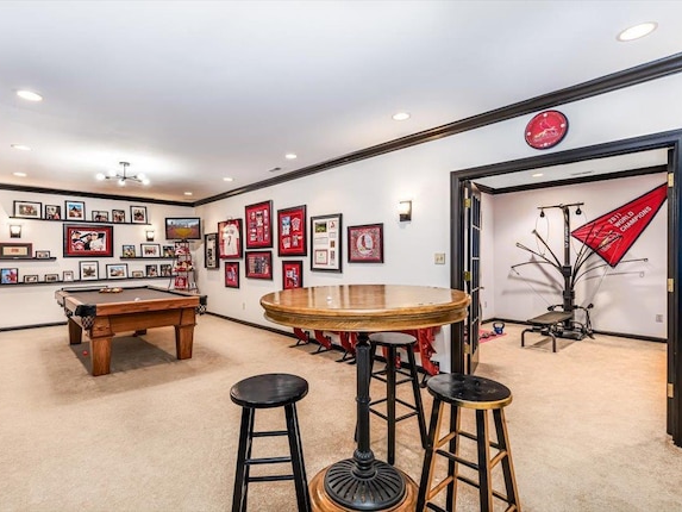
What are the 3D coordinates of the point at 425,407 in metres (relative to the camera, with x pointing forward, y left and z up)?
(2.99, -0.67, -1.22)

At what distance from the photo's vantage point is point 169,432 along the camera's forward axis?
2.55m

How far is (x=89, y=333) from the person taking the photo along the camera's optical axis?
12.1 feet

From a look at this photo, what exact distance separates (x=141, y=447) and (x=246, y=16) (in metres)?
2.68

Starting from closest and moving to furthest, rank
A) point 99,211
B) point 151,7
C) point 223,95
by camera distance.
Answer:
point 151,7, point 223,95, point 99,211

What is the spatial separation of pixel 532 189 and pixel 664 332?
9.17 ft

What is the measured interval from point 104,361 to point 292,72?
3.42 m

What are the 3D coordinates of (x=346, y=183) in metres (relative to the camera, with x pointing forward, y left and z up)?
(4.65, -0.07, 0.91)

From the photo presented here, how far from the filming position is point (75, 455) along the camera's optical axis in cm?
224

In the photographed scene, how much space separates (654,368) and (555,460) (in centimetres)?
278

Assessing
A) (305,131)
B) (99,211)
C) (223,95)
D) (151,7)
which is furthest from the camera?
(99,211)

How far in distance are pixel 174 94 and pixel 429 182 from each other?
246 cm

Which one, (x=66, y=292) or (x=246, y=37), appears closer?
(x=246, y=37)

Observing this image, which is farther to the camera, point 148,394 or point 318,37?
point 148,394

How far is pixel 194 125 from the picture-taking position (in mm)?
3478

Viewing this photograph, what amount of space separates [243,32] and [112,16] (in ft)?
2.18

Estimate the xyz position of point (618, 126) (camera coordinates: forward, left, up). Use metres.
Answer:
(2.66, -1.94, 0.91)

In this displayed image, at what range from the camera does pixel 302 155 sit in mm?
4568

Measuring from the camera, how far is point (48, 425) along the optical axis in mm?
2631

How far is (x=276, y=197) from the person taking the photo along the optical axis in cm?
577

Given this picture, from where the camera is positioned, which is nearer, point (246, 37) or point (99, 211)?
point (246, 37)

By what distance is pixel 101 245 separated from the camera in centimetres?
687

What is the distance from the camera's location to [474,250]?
156 inches
